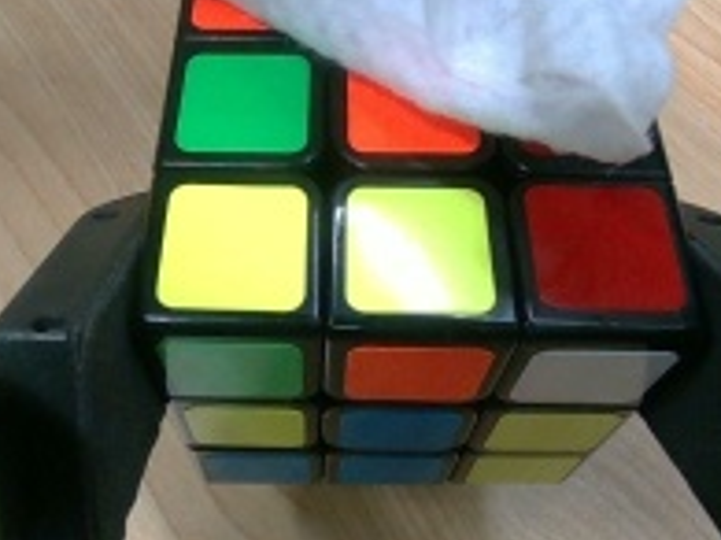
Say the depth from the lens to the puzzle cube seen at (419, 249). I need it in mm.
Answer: 72 mm
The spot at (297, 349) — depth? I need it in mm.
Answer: 71 mm
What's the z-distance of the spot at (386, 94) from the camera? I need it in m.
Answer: 0.080 m
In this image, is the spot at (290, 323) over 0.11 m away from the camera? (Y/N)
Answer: N
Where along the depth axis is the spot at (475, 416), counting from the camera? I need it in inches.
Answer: 3.4 in
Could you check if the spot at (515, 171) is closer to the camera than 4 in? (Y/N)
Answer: Y
